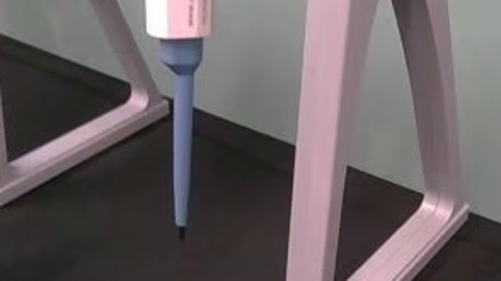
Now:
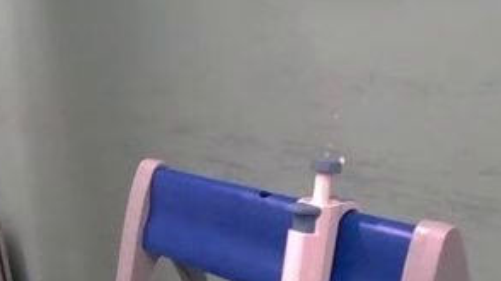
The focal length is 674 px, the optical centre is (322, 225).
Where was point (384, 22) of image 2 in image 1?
out of view
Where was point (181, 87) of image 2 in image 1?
out of view
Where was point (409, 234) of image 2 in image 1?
out of view
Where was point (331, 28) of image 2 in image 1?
out of view
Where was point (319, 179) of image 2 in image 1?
out of view
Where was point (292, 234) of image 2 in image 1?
out of view
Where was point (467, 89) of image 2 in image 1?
out of view
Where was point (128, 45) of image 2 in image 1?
out of view
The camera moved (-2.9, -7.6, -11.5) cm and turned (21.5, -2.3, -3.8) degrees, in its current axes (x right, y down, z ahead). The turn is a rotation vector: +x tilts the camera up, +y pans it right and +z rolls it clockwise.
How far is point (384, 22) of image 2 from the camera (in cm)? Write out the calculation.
In image 1: out of view, so can't triangulate
Estimated depth: about 80.0 cm
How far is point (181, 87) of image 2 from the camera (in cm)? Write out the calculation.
In image 1: out of view, so can't triangulate
Estimated depth: about 107.6 cm
